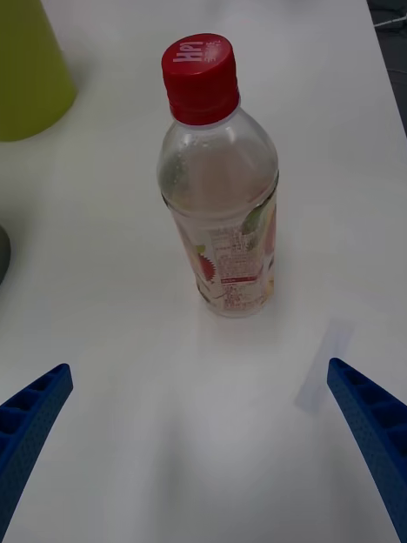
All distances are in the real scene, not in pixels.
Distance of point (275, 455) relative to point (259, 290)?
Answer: ~12.4 cm
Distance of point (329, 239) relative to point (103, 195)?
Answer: ~25.8 cm
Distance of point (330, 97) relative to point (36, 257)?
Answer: ~40.0 cm
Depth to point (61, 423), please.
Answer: ~28.5 cm
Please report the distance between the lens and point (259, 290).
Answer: ~27.1 cm
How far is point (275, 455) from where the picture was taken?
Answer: ~25.1 cm
